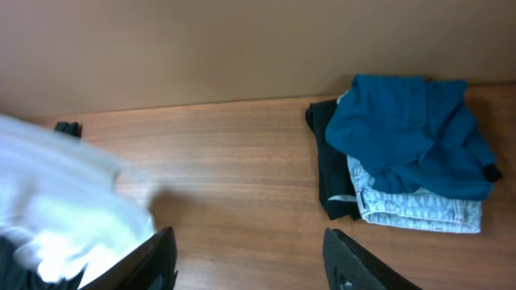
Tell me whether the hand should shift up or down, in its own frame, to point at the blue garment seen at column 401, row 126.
down
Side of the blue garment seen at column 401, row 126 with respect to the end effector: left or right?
right
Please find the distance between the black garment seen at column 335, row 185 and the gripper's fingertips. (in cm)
44 centimeters
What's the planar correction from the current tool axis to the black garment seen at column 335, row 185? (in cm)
15 centimeters right; 21 centimeters down
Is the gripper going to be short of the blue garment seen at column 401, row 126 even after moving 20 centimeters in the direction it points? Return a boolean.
true
